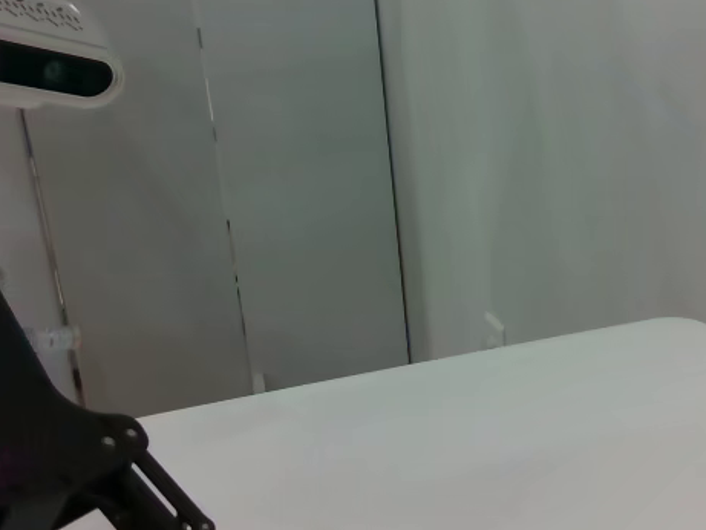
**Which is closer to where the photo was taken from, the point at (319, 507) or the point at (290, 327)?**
That would be the point at (319, 507).

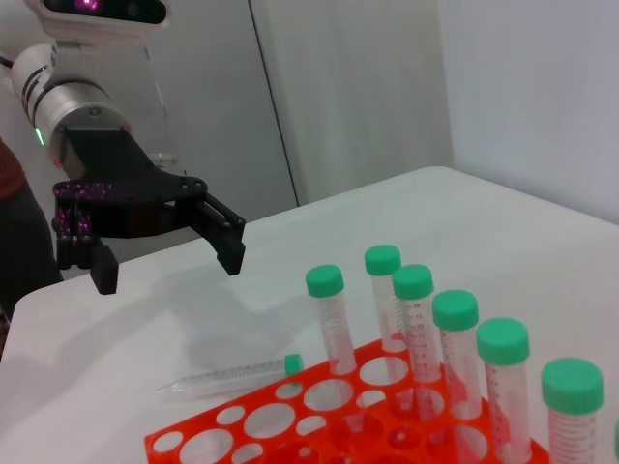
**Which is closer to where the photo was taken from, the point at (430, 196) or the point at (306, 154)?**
That would be the point at (430, 196).

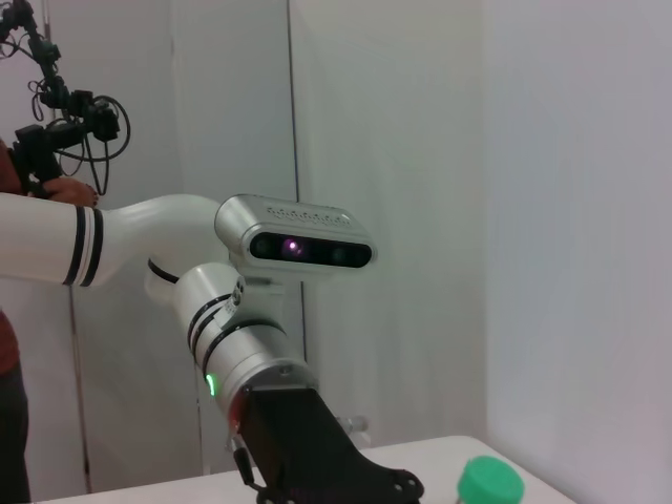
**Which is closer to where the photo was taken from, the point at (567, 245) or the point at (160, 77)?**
That would be the point at (567, 245).

